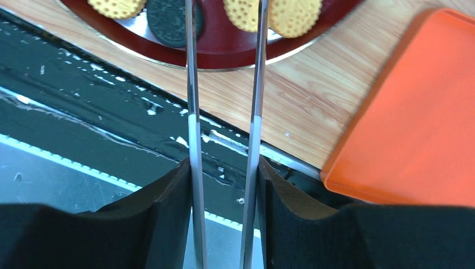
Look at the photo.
Query: In gripper-forward terms, how far away is the black cookie seen at column 165, row 10 from the tips? A rough figure will do.
Result: Approximately 11 centimeters.
Query: Please estimate how far the dark red plate seen at column 224, row 43 lies ahead of the gripper tips along its pointing axis. A rough figure will do.
Result: Approximately 11 centimeters.
Query: How far do I need to slide sideways to line up with the black cookie seen at column 165, row 10? A rough figure will do.
Result: Left: 5 centimeters.
Query: What distance lies between the golden cookie seen at column 114, row 12 and the tips of the gripper? A rough figure will do.
Result: Approximately 15 centimeters.
Query: How far must the fingertips go to be at the tray seen at column 401, row 161? A rough figure will do.
Result: Approximately 24 centimeters.
